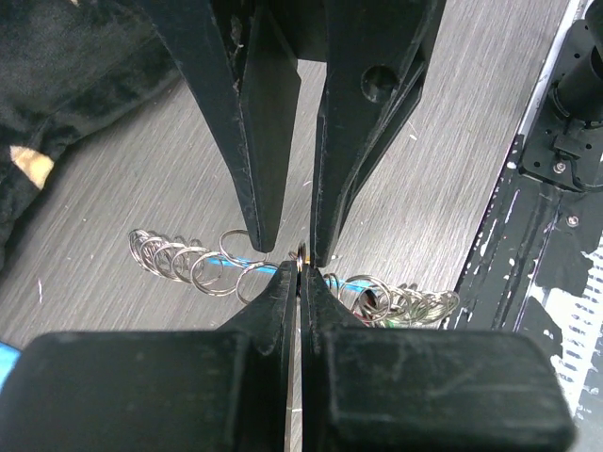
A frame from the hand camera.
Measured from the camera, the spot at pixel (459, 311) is 35 centimeters away.
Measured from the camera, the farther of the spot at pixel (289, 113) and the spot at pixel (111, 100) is the spot at pixel (111, 100).
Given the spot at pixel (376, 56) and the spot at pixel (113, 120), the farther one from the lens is the spot at pixel (113, 120).
